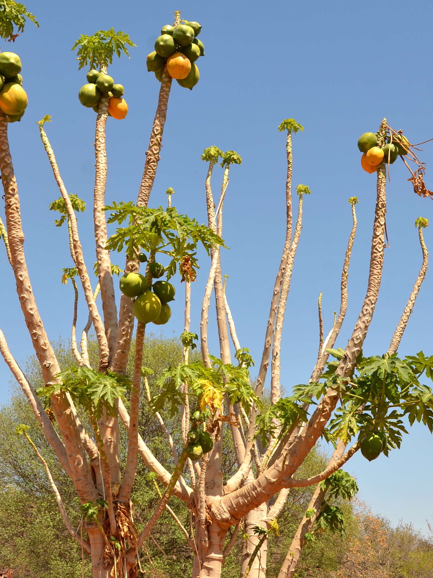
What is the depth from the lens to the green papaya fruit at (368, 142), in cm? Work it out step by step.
Opposite edges: (366, 132), (366, 152)
Physical span across the line of sight: about 19.1 cm
Apparent span = 152 - 132 = 20 px
Focal length: about 580 px
Depth = focal length * physical span / apparent span = 580 * 19.1 / 20 = 553.9 cm
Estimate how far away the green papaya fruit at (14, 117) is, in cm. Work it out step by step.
Opposite edges: (6, 115), (24, 113)
Physical span across the line of sight: about 16.7 cm
Apparent span = sqrt((24 - 6)^2 + (115 - 113)^2) = 18 px
Depth = focal length * physical span / apparent span = 580 * 16.7 / 18 = 538.1 cm
